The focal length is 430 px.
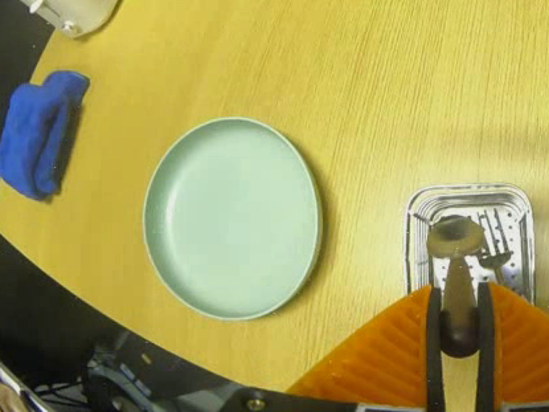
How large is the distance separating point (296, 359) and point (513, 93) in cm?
33.7

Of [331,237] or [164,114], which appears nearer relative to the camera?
[331,237]

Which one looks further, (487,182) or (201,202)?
(201,202)

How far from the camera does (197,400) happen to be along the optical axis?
1.388 meters

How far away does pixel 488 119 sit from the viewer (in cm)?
32.1

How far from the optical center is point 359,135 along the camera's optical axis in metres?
0.381

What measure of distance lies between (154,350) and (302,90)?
2.757 feet

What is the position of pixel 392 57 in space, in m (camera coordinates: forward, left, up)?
(0.377, -0.107, 0.160)

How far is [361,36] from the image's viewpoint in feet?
1.305

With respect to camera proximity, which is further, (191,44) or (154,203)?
(191,44)

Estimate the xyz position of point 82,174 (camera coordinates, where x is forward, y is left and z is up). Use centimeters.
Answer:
(57.9, 28.0, 3.3)

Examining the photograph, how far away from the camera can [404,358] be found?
0.100 m

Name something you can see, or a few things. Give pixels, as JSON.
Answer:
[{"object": "wire cutlery holder", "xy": [468, 240]}]

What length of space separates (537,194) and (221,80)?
0.358m

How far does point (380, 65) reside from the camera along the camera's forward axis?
15.02 inches

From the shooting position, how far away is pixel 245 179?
1.390ft

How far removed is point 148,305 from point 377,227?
0.947ft

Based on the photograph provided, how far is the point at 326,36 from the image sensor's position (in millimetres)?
419
